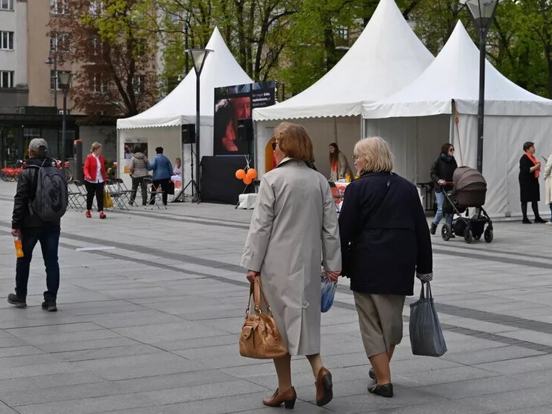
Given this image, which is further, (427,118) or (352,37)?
(352,37)

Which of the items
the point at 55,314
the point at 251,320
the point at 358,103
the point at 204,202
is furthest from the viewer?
the point at 204,202

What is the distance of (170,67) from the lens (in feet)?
154

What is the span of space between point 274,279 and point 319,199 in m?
0.56

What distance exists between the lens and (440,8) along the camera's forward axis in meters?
47.7

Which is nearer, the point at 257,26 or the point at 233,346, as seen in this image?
the point at 233,346

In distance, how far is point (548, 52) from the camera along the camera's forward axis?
151 ft

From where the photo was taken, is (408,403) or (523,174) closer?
(408,403)

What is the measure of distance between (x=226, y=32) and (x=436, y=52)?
14.4 metres

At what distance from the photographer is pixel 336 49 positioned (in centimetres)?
3747

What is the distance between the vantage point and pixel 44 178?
33.0ft

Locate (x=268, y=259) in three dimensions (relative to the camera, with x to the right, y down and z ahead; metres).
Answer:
(-0.05, 0.31, 6.12)

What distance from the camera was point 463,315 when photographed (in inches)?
386

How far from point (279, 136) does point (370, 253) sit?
0.93 meters

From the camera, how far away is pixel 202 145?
103ft

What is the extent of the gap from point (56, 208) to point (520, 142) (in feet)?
48.4

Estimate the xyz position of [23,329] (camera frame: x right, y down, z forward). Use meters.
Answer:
(-2.21, 1.07, 9.08)

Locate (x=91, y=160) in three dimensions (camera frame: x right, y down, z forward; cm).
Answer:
(-422, -105, 2359)

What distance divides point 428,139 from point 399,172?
5.81 ft

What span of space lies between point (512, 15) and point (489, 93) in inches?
546

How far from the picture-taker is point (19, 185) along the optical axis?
399 inches

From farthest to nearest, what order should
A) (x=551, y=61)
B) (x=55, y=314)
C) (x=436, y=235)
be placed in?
(x=551, y=61)
(x=436, y=235)
(x=55, y=314)

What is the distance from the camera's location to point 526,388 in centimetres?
680
